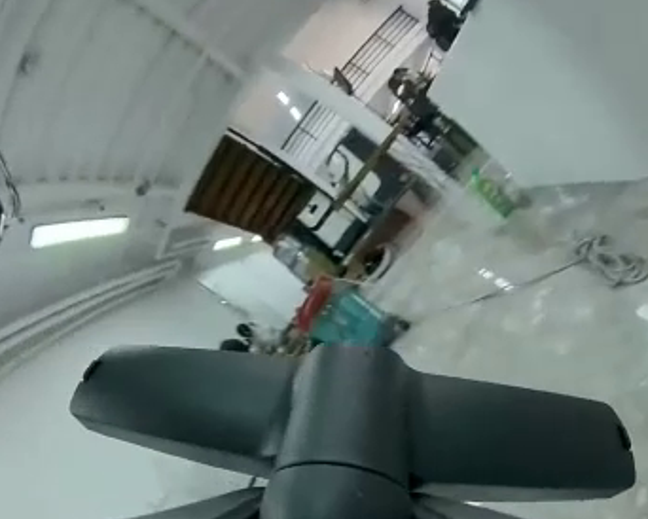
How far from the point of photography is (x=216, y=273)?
547.8 centimetres

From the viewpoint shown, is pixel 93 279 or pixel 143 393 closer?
pixel 143 393

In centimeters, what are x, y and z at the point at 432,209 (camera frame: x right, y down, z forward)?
(98.9, -49.4, 263.9)

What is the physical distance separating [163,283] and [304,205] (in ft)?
8.29

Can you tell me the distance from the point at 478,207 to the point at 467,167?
52.90 inches

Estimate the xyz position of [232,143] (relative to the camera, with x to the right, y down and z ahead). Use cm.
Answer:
(-124.3, -164.0, 400.7)

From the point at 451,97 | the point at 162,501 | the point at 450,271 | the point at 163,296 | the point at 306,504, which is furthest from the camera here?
the point at 163,296

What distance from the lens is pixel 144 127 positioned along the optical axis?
8.968 feet

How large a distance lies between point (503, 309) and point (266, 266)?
589.6 cm

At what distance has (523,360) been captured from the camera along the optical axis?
0.49 m

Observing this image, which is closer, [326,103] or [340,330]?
[340,330]

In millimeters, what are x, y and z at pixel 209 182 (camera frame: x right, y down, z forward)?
(-1609, -1141, 4126)

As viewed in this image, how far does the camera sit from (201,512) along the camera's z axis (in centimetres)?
6.2

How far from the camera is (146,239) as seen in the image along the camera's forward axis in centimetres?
378.2

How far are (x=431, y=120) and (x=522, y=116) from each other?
293.0cm

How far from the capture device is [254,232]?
4927 millimetres

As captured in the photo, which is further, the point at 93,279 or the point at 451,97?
the point at 93,279

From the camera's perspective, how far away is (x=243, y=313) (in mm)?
5051

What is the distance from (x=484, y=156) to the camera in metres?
2.29

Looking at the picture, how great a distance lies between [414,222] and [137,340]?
3518mm

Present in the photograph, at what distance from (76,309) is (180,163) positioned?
83.13 inches

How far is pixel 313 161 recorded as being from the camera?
14.881ft

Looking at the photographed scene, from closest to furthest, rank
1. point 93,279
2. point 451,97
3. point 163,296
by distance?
1. point 451,97
2. point 93,279
3. point 163,296
